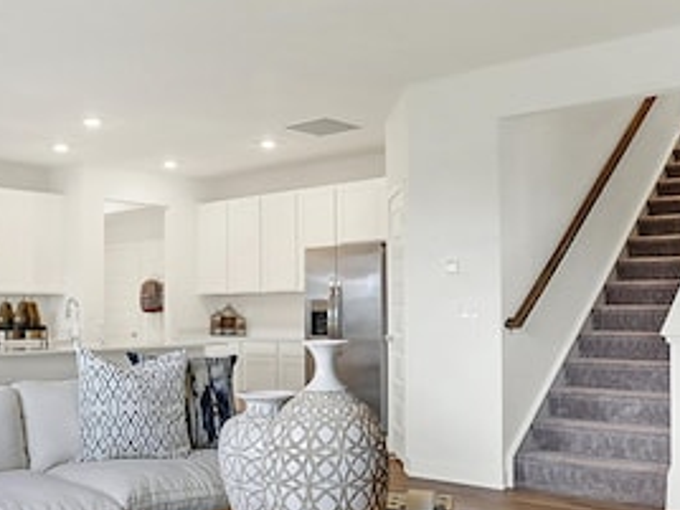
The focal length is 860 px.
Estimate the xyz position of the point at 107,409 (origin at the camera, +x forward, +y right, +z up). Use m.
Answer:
(3.43, -0.95, -0.63)

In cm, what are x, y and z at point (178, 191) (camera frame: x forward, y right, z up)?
(871, -164, 63)

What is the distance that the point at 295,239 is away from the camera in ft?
25.4

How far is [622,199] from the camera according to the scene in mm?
6730

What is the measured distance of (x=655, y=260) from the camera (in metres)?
6.47

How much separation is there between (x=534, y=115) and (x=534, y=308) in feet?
3.82

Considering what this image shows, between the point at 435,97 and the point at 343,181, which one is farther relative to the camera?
the point at 343,181

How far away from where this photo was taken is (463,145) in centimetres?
523

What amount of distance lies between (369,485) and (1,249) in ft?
20.9

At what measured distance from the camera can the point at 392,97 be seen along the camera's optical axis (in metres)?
5.72

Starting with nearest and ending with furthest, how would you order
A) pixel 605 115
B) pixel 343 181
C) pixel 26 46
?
pixel 26 46 → pixel 605 115 → pixel 343 181

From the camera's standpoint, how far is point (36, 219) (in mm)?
7755

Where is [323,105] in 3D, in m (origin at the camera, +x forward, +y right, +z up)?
(5.88, -0.12, 1.00)

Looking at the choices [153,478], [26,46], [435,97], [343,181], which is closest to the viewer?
[153,478]

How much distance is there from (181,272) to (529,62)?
185 inches

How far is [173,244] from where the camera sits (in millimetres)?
8567

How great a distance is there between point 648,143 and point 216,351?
13.4 ft

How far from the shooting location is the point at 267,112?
605 centimetres

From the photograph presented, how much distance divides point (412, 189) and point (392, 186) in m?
0.75

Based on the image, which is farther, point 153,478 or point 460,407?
point 460,407

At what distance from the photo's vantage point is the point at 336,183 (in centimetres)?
795

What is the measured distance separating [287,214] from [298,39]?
136 inches
